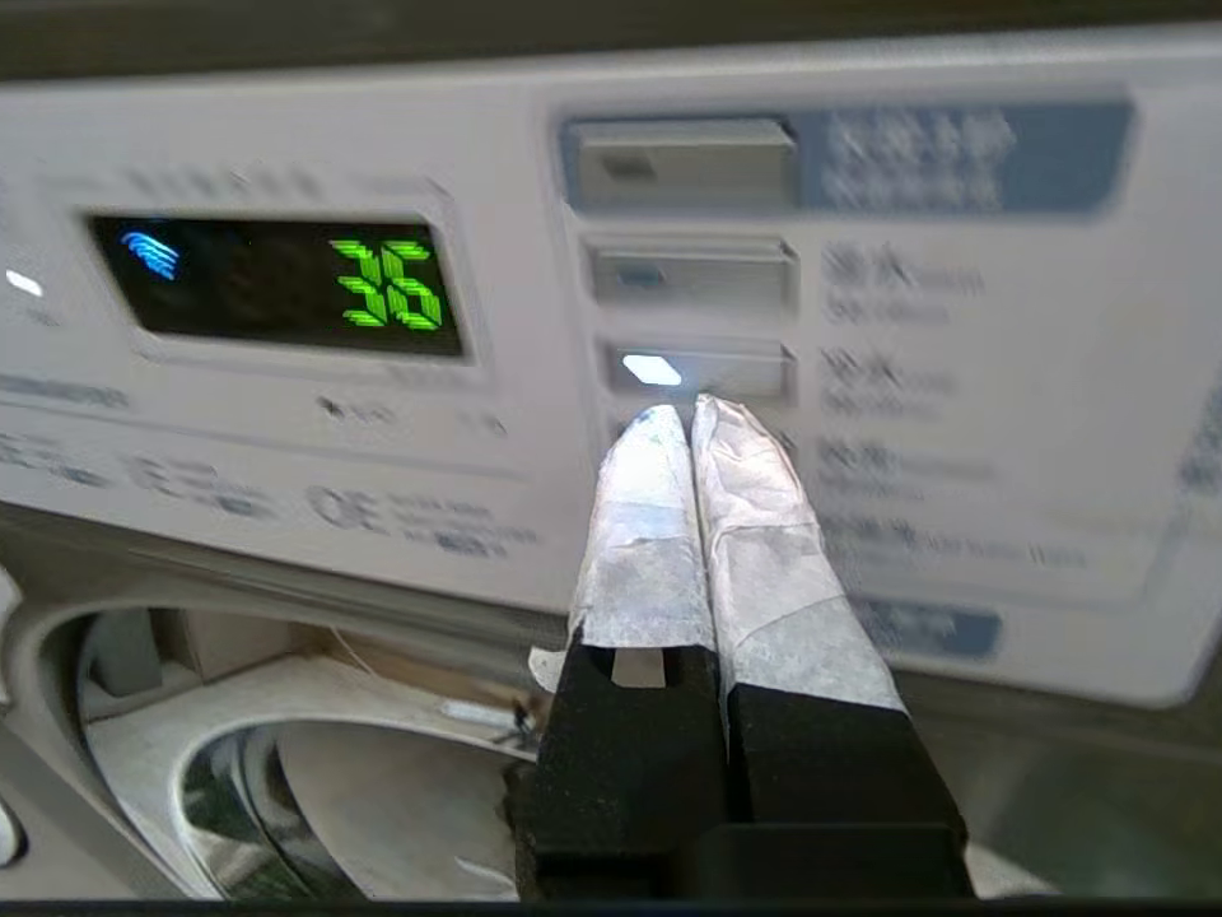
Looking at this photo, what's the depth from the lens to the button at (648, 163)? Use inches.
About 4.3 in.

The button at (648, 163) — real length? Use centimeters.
3.0 cm end to end.

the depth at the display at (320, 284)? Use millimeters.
Somewhere near 143 mm.

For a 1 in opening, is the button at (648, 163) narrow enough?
yes

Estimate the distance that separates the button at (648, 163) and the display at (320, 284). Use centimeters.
Close to 6.6 cm.

